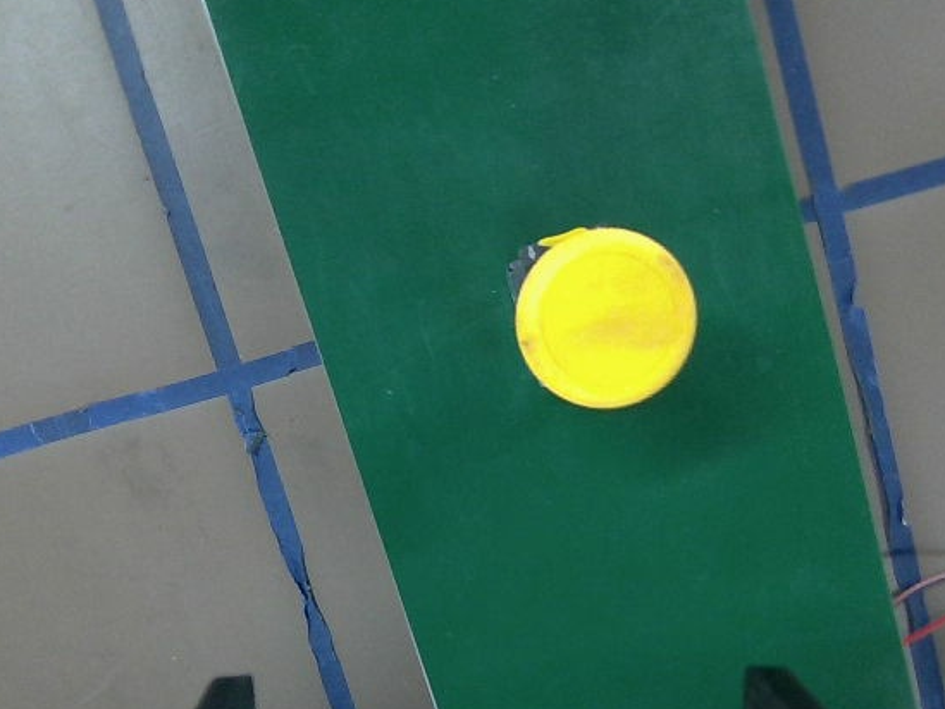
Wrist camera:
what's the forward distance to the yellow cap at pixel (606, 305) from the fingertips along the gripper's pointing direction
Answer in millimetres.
26mm
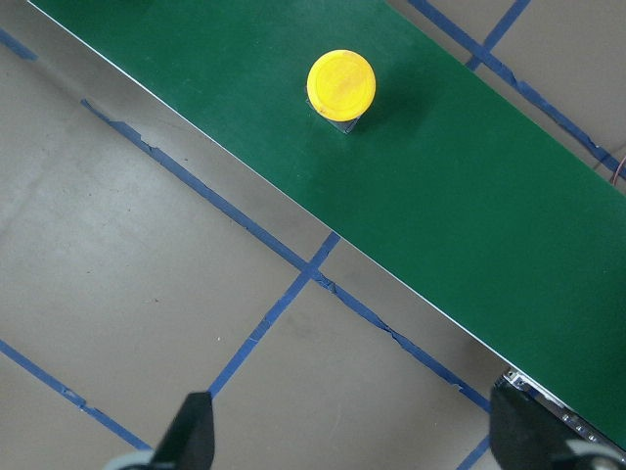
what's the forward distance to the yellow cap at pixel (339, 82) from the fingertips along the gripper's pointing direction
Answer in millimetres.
113mm
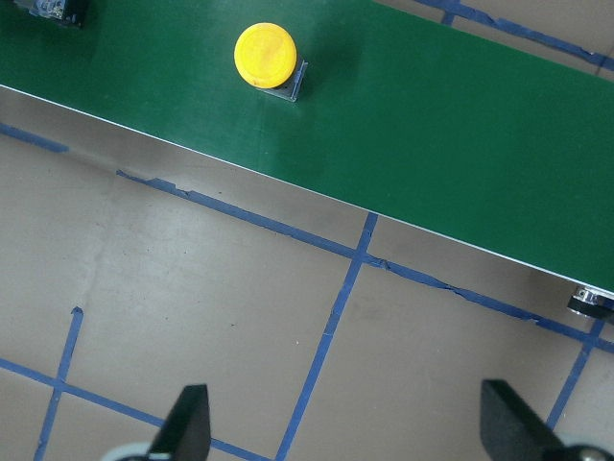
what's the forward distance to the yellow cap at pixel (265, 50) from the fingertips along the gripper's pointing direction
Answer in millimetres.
149mm
